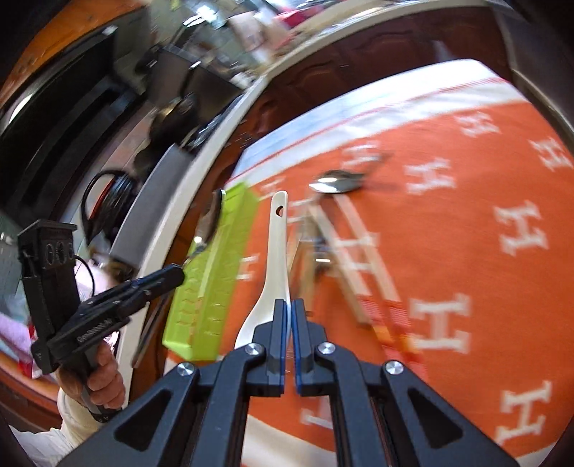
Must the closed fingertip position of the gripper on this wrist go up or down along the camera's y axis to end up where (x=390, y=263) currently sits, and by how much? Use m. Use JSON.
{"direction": "up", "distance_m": 0.022}

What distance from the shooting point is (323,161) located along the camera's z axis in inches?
12.54

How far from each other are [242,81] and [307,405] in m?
1.134

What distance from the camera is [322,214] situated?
0.259m

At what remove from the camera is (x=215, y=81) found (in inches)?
28.71

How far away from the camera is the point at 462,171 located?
162 mm

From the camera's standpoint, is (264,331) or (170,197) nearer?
(264,331)

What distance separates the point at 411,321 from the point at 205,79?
42.62 inches

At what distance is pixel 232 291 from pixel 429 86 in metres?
0.472

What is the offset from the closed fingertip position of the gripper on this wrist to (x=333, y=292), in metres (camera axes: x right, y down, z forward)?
(0.044, 0.008, 0.080)

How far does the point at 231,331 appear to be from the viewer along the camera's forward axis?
11.08 inches

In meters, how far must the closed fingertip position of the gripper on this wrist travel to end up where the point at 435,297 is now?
0.117

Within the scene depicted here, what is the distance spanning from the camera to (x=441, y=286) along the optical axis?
0.467 ft

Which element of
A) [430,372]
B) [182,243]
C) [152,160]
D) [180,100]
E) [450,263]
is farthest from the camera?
[152,160]

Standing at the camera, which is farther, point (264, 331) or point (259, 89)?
point (259, 89)

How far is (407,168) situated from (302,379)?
0.238m

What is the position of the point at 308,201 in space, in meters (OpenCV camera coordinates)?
(0.029, -0.064, 0.299)

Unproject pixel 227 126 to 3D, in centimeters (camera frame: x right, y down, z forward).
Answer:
(-19.1, -38.2, 60.4)

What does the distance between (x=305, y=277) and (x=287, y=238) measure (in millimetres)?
79

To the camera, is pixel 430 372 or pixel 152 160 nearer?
pixel 430 372

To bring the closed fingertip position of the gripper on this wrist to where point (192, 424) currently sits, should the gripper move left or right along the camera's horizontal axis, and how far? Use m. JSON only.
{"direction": "left", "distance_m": 0.033}

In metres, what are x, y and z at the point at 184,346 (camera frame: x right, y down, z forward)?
(-0.179, 0.172, 0.325)

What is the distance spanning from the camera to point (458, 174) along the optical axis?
165mm

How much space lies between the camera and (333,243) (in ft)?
0.752

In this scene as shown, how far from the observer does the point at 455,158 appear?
172 millimetres

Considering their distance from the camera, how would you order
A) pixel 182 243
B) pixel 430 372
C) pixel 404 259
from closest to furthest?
pixel 430 372 < pixel 404 259 < pixel 182 243

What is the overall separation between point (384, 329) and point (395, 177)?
16.2 centimetres
